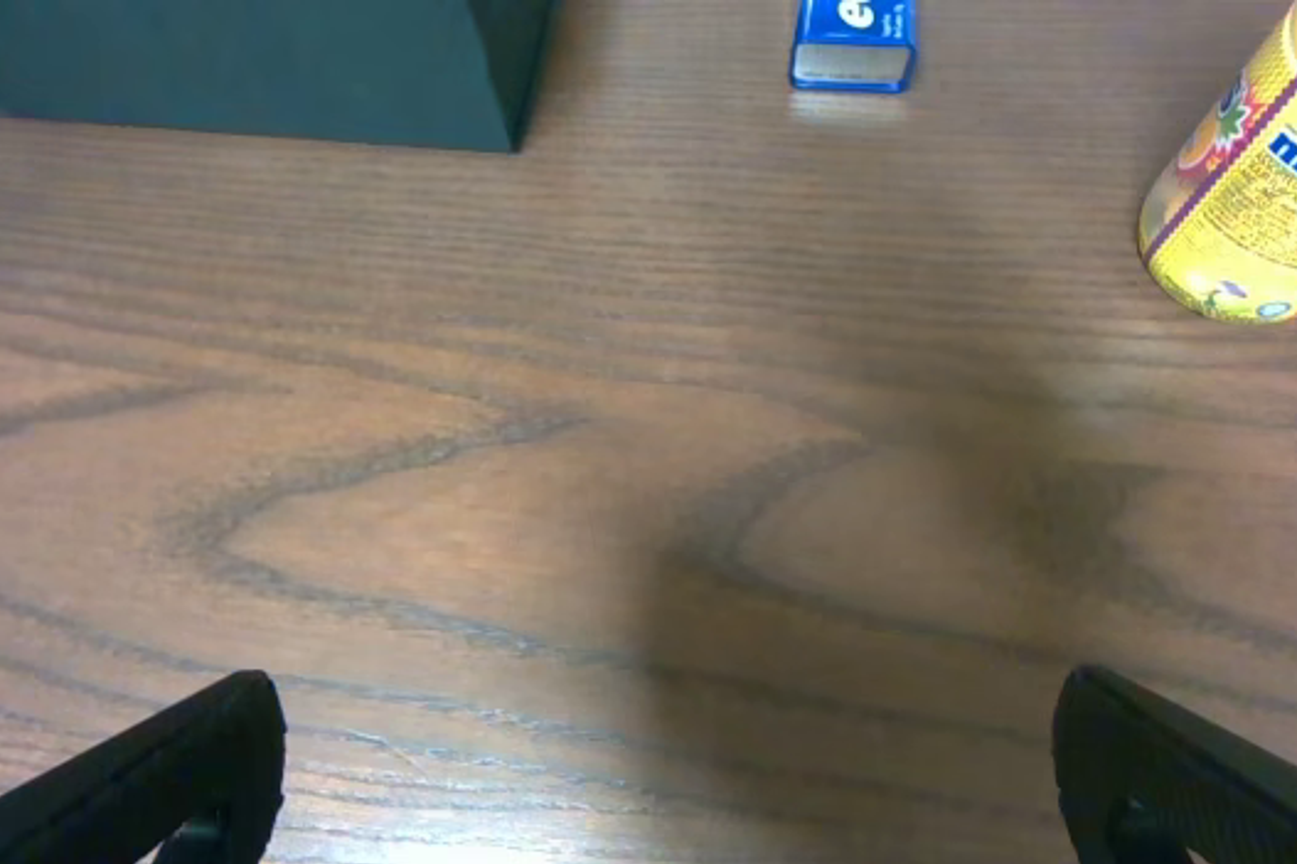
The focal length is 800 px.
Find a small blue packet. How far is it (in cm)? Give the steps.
Position in the image: (852, 52)
Edges: (793, 46), (914, 46)
Apparent span = 914 − 793 = 121 px
Actual span ≈ 3.7 cm
Distance = focal length × actual span ÷ apparent span = 800 × 3.7 ÷ 121 = 24.5 cm
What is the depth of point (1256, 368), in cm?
22.2
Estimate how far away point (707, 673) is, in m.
0.197
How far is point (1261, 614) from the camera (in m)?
0.196
